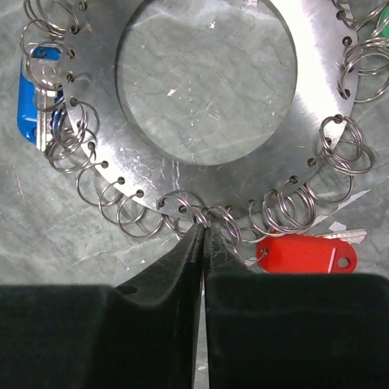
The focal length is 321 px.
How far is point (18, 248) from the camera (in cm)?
17.7
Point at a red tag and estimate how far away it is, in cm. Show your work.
Location: (306, 253)
Opposite edges: (257, 253), (356, 254)
Size in pixels = √((356 − 257)² + (254 − 253)²) = 99 px
Physical size ≈ 4.7 cm
Depth = focal length × physical size ÷ size in pixels = 321 × 4.7 ÷ 99 = 15.2 cm
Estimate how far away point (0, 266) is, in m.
0.180
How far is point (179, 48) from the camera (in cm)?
15.2
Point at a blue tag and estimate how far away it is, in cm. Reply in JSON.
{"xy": [32, 105], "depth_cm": 16.1}
